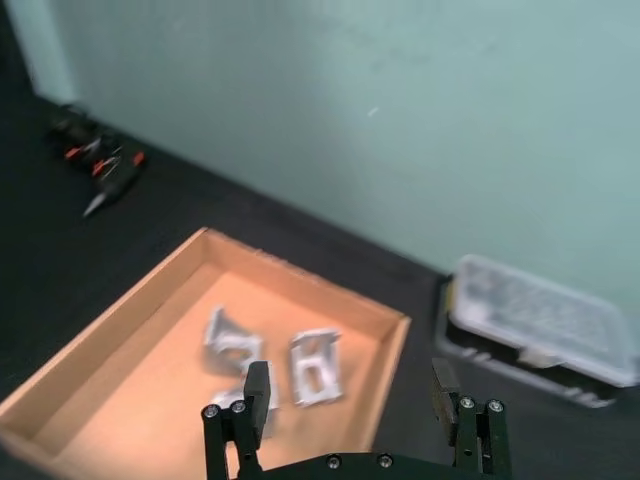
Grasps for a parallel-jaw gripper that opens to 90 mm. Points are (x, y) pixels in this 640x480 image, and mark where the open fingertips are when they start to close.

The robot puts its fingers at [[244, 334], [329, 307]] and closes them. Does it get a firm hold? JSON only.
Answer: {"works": false, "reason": "misses"}

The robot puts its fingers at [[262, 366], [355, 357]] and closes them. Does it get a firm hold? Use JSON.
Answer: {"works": true}

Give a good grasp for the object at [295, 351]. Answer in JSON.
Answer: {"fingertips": [[276, 374], [346, 361]]}

